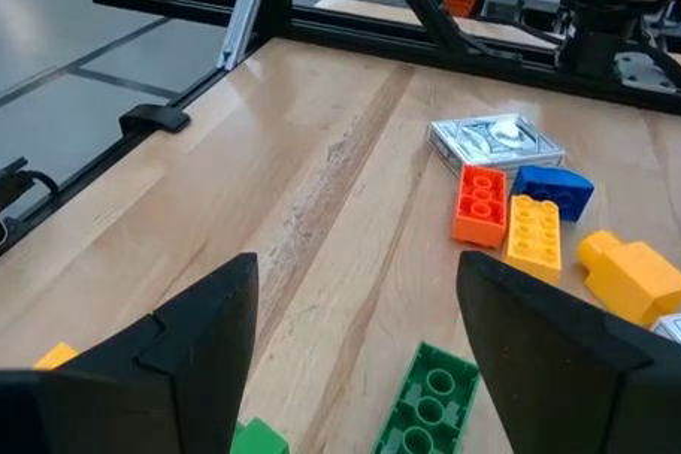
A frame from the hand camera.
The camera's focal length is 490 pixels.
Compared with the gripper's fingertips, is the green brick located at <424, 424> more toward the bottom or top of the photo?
Bottom.
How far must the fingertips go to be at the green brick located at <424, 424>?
Approx. 14.0 cm.
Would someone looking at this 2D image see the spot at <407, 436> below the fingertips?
Yes.
